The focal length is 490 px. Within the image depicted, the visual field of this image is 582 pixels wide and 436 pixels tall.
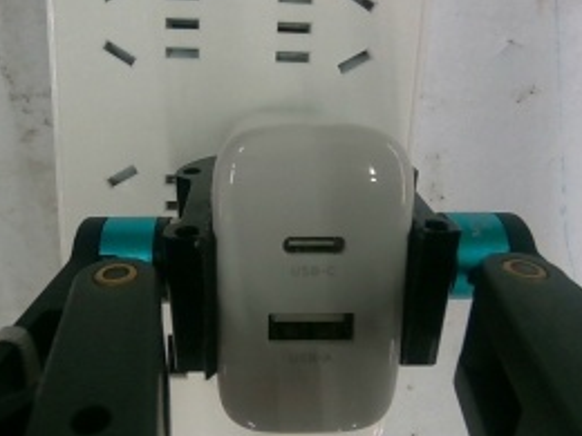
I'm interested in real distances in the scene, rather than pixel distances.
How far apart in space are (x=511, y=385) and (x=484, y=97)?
0.342 ft

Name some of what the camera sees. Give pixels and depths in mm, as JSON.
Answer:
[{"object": "white USB charger", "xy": [312, 291], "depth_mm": 85}]

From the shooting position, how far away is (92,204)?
11.6cm

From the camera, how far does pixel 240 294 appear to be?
0.278 feet

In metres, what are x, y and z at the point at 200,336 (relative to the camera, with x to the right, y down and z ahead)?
(-0.016, 0.021, 0.086)

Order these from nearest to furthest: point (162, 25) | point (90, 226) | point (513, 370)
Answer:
point (513, 370), point (90, 226), point (162, 25)

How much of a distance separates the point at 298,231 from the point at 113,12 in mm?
68

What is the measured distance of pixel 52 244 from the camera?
14.7cm

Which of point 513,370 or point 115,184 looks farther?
point 115,184

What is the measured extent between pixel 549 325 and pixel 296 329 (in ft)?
0.130

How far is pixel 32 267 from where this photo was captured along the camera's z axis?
0.148 m

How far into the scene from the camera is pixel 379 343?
0.292ft

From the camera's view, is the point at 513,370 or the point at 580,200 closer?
the point at 513,370

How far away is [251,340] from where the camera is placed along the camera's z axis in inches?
3.44

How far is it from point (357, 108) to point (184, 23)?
4.4cm

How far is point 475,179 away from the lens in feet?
0.503

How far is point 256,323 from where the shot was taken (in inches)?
3.40

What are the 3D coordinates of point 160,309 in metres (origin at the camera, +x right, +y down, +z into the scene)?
(-0.018, 0.013, 0.067)
